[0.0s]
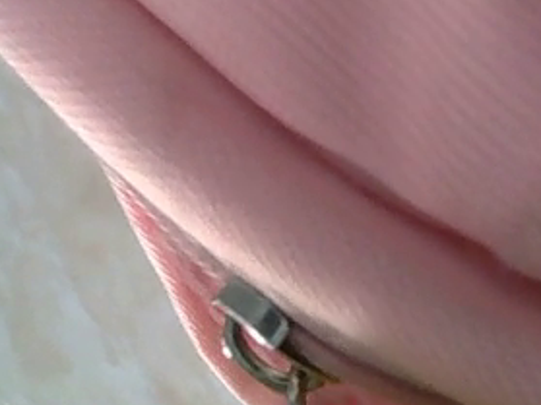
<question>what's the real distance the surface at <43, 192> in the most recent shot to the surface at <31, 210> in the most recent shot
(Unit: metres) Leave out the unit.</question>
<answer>0.007</answer>
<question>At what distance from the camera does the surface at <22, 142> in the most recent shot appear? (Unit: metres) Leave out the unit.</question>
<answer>0.215</answer>
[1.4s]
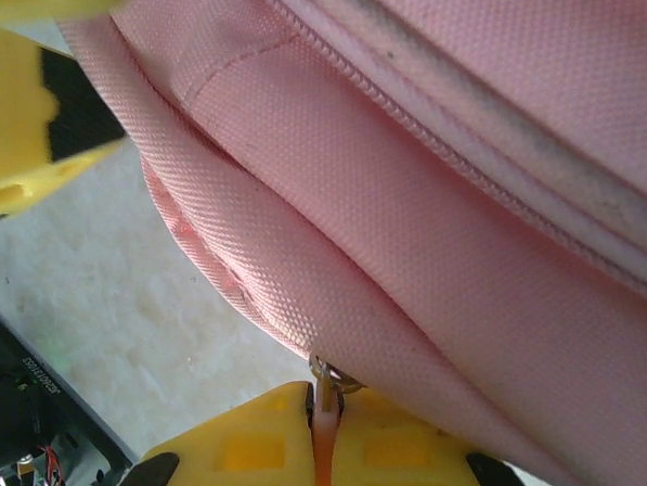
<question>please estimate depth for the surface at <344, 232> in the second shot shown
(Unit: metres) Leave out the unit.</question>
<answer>0.069</answer>
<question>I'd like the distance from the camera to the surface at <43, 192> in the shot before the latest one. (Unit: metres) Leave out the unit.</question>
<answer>0.213</answer>
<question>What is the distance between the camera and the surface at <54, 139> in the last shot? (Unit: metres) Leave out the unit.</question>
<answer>0.082</answer>
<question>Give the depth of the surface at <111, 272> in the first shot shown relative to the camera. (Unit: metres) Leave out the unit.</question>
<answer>0.205</answer>
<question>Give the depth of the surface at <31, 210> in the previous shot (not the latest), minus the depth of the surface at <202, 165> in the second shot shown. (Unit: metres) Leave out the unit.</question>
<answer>0.140</answer>
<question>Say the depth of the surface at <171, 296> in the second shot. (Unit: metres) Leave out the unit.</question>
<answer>0.250</answer>
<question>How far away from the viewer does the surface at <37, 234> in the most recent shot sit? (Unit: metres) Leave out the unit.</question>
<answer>0.310</answer>
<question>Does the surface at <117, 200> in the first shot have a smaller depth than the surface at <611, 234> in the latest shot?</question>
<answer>No</answer>
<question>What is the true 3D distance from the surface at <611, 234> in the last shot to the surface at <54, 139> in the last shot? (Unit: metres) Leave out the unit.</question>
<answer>0.099</answer>
